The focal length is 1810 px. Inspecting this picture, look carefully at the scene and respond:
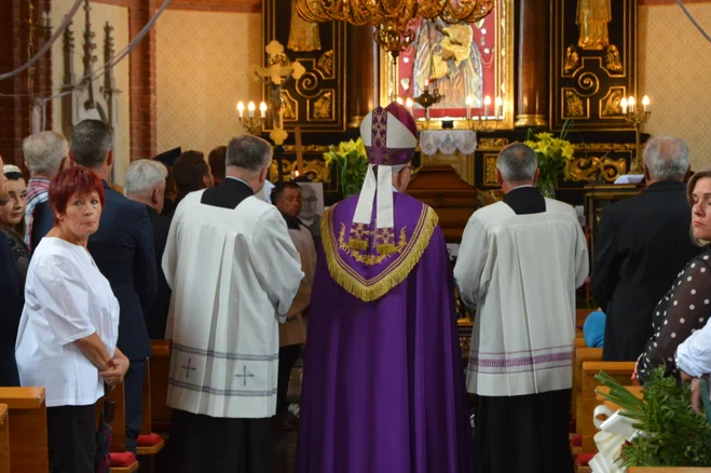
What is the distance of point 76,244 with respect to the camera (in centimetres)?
650

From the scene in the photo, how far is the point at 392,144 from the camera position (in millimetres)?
8747

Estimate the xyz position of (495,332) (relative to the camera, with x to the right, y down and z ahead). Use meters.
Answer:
(0.67, 0.46, 8.66)

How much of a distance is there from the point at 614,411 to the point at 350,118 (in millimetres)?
15763

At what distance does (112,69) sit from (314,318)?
37.7ft

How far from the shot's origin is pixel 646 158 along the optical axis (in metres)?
8.27

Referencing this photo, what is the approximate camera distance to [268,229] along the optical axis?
8.37 m

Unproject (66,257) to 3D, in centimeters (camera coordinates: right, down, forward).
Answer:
(-103, 7, 641)

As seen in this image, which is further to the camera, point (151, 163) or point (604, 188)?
point (604, 188)

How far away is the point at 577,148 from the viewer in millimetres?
21101

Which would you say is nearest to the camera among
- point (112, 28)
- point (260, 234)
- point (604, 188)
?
point (260, 234)

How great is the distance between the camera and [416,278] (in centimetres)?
864

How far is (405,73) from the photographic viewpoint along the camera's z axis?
71.7 ft

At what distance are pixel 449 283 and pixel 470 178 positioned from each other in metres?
12.2

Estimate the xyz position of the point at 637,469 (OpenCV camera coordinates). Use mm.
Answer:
(694, 574, 4489)

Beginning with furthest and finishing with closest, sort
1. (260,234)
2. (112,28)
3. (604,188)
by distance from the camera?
(112,28) > (604,188) > (260,234)

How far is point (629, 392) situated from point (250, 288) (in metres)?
3.35

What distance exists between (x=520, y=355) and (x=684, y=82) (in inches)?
527

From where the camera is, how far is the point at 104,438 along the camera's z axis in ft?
22.7

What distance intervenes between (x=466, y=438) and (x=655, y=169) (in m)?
1.57

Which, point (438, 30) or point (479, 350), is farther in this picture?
point (438, 30)

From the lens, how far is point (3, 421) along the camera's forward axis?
5.65 meters

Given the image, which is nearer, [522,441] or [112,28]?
[522,441]
